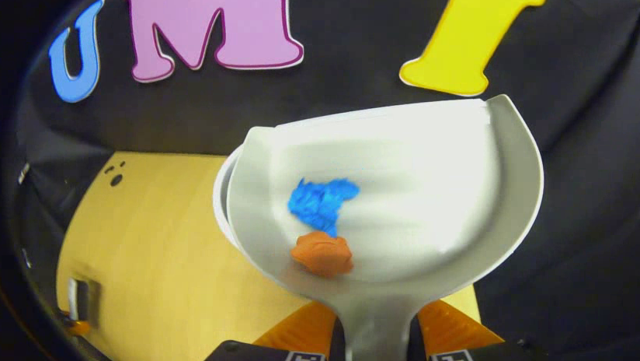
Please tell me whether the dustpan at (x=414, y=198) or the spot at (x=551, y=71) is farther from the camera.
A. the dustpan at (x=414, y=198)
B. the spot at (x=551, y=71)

B.

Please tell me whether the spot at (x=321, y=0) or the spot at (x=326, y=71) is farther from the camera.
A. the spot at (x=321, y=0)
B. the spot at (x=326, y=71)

B.

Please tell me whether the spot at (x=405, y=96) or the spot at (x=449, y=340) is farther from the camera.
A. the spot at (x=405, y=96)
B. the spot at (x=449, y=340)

A.

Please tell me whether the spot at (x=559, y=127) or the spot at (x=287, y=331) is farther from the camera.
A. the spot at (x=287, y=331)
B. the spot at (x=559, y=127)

B.

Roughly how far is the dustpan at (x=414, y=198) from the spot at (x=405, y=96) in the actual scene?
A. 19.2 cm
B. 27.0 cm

B.

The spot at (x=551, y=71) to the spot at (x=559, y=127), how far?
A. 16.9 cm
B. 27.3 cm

A.

